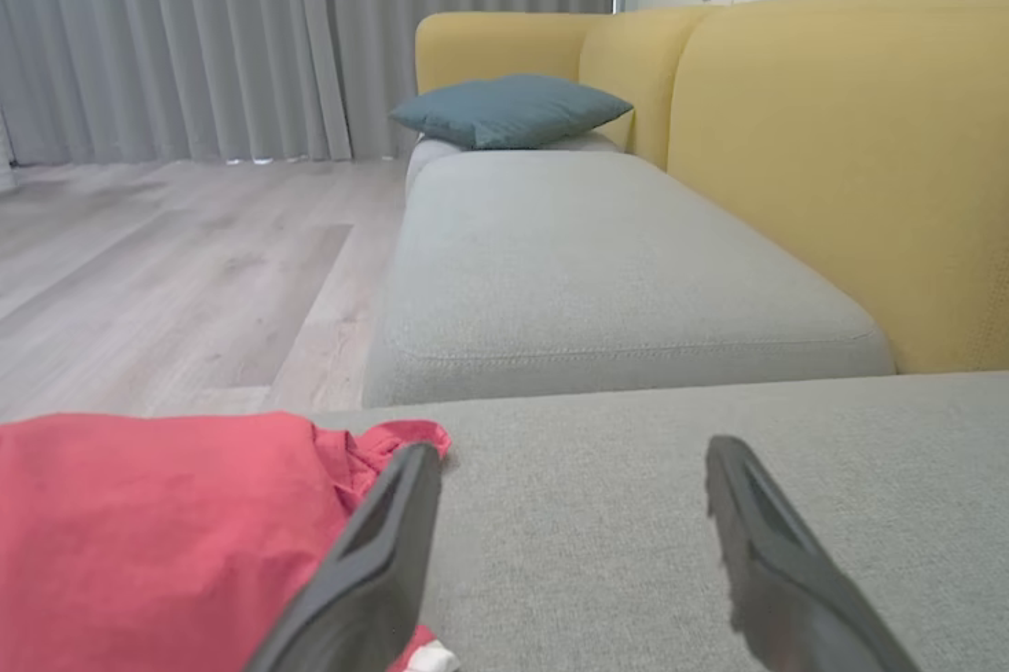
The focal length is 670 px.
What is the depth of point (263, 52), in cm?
325.0
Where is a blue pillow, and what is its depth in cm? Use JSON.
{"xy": [523, 109], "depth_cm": 165.0}
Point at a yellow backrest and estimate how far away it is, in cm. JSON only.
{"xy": [1000, 143], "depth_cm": 61.9}
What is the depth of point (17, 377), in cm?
130.1
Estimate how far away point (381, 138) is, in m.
3.522
